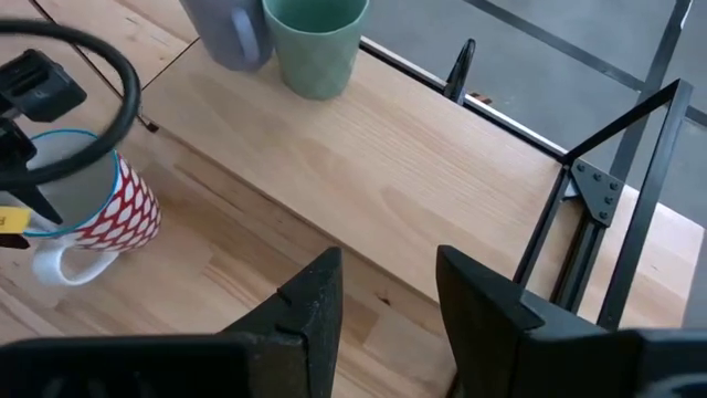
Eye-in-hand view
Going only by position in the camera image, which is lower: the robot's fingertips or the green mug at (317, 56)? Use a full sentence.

The robot's fingertips are lower in the camera image.

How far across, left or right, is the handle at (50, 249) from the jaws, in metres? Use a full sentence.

The side offset from the fingertips to the handle at (50, 249) works out to 0.230 metres to the left.

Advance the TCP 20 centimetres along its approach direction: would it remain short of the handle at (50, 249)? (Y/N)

N

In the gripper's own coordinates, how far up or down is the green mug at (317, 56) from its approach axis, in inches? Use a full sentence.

The up/down move of the end effector in its own frame that lines it up with the green mug at (317, 56) is 2.5 inches up.

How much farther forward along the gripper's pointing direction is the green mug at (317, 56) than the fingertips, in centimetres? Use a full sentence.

The forward distance from the fingertips along the gripper's axis to the green mug at (317, 56) is 23.3 centimetres.

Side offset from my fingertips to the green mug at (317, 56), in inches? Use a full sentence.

Centering the tool tip on the green mug at (317, 56) calls for a sideways translation of 1.8 inches to the left.

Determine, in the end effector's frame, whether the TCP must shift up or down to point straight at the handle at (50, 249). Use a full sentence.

To aim directly at the handle at (50, 249), the end effector must shift, in its own frame, down.

